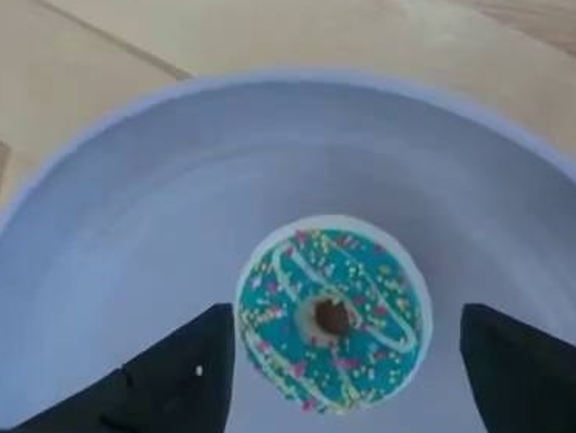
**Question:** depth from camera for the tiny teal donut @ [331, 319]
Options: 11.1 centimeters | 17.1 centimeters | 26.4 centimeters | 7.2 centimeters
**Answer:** 11.1 centimeters

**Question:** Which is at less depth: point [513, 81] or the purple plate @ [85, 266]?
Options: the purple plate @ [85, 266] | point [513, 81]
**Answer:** point [513, 81]

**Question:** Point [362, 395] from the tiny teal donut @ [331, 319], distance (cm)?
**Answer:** 1.8 centimeters.

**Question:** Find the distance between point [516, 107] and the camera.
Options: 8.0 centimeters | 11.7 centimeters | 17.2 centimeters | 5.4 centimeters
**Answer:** 11.7 centimeters

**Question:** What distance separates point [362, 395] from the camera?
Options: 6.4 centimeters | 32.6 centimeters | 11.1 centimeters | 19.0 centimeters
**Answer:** 11.1 centimeters

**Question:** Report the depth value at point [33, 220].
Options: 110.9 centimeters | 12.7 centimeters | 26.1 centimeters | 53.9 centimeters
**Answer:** 12.7 centimeters

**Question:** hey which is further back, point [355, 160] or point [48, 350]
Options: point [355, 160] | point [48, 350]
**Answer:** point [48, 350]

